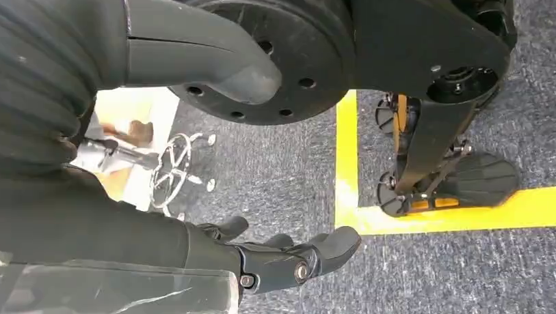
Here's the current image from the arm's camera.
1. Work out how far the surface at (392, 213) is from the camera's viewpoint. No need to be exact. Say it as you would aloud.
Six hundred twenty-six millimetres.
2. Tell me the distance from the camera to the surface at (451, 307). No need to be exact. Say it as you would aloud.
Five hundred twenty-one millimetres.
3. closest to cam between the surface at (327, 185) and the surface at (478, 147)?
The surface at (478, 147).
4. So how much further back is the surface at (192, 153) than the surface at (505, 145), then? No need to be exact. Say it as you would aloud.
Seven hundred seventeen millimetres.
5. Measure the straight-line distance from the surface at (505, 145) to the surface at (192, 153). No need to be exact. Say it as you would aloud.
One thousand sixty-nine millimetres.
